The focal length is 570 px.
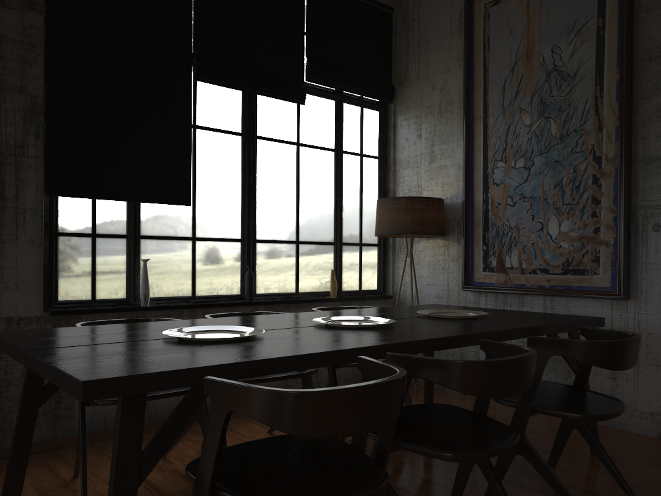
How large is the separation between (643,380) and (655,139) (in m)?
1.95

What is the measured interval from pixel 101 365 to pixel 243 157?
374 cm

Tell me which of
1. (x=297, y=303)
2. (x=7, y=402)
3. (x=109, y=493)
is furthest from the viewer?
(x=297, y=303)

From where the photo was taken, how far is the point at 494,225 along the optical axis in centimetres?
570

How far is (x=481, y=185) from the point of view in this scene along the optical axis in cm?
582

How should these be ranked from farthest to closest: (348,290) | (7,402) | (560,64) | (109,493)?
(348,290)
(560,64)
(7,402)
(109,493)

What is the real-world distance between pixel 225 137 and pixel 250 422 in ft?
8.72

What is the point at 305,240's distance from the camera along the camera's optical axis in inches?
241

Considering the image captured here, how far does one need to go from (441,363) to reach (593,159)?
11.1ft

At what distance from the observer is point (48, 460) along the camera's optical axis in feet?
13.1

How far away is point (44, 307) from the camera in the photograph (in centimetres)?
448

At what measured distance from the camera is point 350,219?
6.52m

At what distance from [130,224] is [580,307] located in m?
4.01

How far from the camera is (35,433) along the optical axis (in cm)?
436

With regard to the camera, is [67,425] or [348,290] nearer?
[67,425]

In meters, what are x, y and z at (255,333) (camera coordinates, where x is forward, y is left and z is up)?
(2.99, 0.39, -0.35)

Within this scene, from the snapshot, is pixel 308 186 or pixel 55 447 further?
pixel 308 186

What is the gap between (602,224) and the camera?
488 centimetres

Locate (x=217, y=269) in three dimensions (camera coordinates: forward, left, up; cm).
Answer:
(545, 108, -3)

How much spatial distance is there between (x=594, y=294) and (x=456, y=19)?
3279 millimetres

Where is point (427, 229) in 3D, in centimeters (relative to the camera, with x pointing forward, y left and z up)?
(575, -97, 37)

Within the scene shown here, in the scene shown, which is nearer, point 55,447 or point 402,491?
point 402,491

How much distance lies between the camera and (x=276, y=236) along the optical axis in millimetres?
5880
